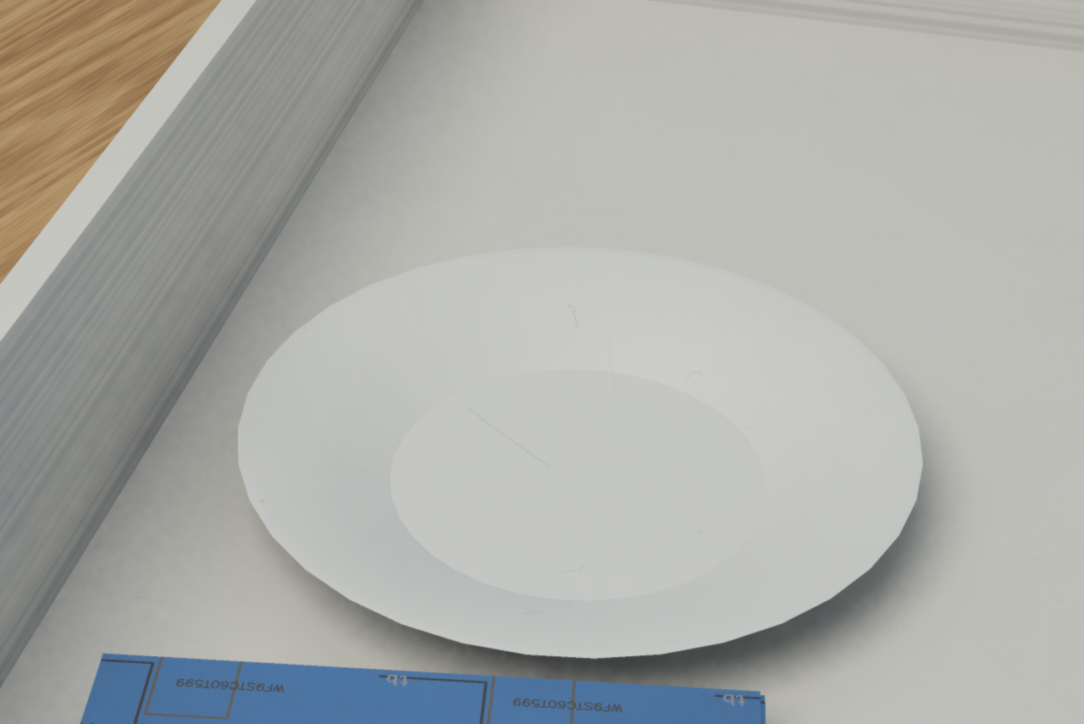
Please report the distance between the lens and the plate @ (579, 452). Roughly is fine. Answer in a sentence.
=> Along the camera's viewing axis, the plate @ (579, 452) is 54cm out.
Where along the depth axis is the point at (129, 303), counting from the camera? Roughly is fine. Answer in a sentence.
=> In camera coordinates, the point at (129, 303) has a depth of 51cm.
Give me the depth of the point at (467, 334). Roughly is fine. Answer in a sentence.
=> The distance from the camera to the point at (467, 334) comes out to 56cm.
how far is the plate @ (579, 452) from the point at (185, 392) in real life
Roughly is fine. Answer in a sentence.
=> As the crow flies, the point at (185, 392) to the plate @ (579, 452) is 10cm.
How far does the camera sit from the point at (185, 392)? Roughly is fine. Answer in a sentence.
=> The distance between the lens and the point at (185, 392) is 56cm.
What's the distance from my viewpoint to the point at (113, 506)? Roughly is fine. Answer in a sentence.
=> Seen from the camera, the point at (113, 506) lies at a depth of 52cm.
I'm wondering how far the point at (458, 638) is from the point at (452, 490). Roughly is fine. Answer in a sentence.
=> Going straight from the point at (452, 490) to the point at (458, 638) covers 7cm.
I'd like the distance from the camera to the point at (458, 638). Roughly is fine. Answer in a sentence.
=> The camera sees the point at (458, 638) at a depth of 46cm.
